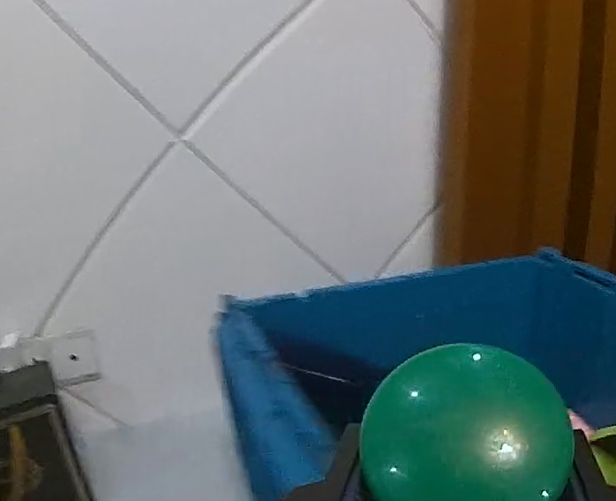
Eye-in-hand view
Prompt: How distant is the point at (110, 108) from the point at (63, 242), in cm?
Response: Approximately 20.1 cm.

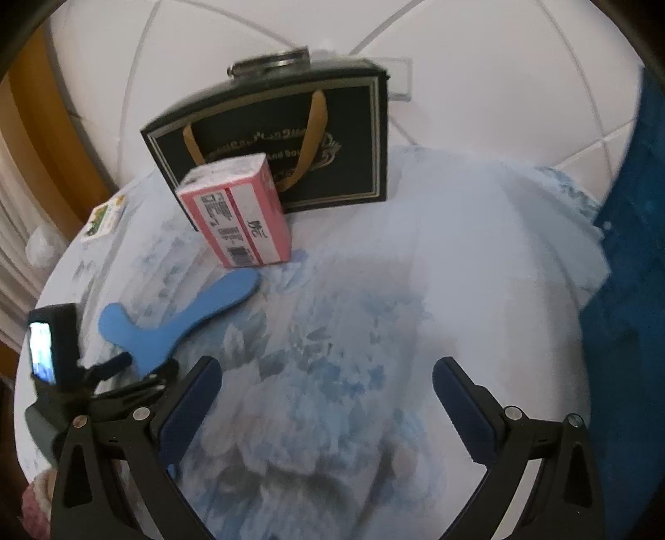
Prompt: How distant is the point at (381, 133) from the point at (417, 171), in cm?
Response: Approximately 14.4 cm.

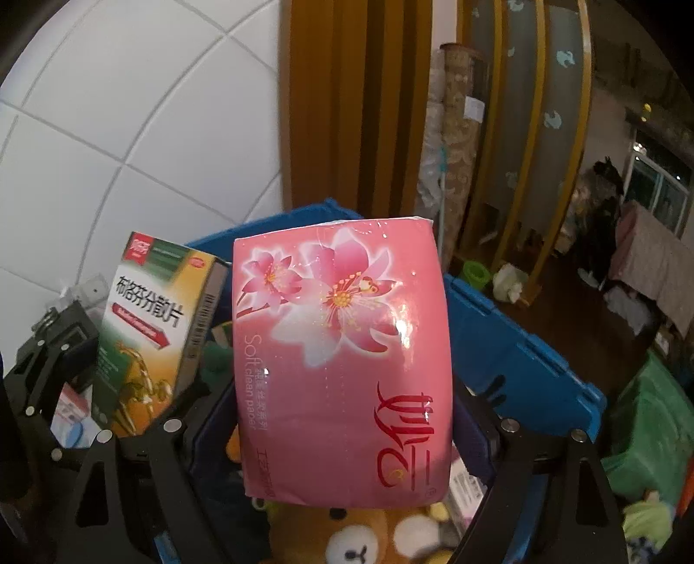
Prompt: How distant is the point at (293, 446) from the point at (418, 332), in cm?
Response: Approximately 6.1 cm.

